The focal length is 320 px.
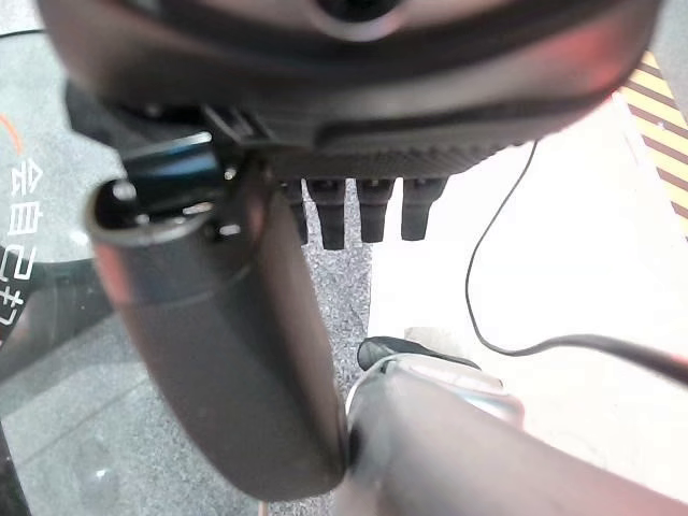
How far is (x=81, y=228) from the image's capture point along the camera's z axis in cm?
18.6

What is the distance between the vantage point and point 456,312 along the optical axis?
1.833 ft

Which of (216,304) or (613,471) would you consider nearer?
(216,304)

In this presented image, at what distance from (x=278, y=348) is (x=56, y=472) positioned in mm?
801

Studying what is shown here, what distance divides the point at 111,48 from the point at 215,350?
0.057 meters

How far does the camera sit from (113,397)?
1.946ft

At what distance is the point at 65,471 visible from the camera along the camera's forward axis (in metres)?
0.584

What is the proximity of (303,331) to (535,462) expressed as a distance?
6.6 cm

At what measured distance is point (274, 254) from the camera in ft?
0.240

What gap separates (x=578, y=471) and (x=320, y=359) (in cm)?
7.4

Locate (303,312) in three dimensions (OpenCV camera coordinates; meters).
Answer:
(-0.010, 0.012, 0.086)

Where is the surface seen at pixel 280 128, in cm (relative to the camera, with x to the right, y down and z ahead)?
(-1.0, -2.4, 5.4)

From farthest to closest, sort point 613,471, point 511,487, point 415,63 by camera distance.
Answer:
point 613,471 > point 511,487 > point 415,63

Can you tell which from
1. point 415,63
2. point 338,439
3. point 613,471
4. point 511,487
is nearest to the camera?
point 415,63

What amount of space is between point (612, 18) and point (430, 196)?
6.6 cm

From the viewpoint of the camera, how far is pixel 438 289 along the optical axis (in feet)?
1.837

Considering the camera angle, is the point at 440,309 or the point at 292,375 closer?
the point at 292,375

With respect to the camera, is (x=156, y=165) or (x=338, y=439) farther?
(x=338, y=439)

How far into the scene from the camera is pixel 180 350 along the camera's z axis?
2.85 inches

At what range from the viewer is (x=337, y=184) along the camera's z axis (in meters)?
0.109

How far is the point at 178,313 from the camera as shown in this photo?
2.58 inches

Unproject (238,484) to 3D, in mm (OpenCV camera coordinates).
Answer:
(-33, 69, 103)

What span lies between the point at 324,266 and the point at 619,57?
1.858 ft
